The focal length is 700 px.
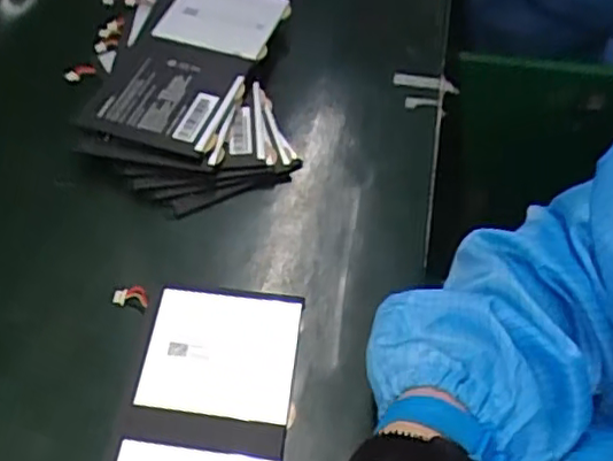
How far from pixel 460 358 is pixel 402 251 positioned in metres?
0.129

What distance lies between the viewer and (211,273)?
415mm

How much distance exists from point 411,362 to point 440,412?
0.032 m

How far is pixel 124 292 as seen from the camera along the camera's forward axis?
0.404 meters

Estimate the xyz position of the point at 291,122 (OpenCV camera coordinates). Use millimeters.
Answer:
(-11, -74, 477)

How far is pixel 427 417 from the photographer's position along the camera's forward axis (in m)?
0.288

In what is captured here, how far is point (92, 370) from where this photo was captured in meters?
0.376

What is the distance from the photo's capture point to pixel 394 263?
42.7cm

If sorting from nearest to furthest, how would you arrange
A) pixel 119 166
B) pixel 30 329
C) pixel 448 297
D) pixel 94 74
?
pixel 448 297 < pixel 30 329 < pixel 119 166 < pixel 94 74

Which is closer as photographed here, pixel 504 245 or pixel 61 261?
pixel 504 245

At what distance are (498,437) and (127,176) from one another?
27.0 cm

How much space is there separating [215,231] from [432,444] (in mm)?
210

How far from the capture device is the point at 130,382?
1.221 ft

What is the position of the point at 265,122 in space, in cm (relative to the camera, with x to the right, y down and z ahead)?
(-2.7, -7.2, 46.2)

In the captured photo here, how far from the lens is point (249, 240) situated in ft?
1.408

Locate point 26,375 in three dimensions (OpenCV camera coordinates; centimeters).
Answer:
(-14.9, 7.7, 36.7)

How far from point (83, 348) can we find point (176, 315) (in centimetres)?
5.4

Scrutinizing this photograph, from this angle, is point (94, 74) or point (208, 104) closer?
point (208, 104)

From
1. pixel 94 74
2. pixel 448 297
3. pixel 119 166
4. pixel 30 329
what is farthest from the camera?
pixel 94 74

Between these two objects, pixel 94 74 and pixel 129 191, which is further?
pixel 94 74

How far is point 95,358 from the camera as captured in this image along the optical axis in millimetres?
380

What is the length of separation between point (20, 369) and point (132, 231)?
103 mm

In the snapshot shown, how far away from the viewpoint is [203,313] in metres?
0.402
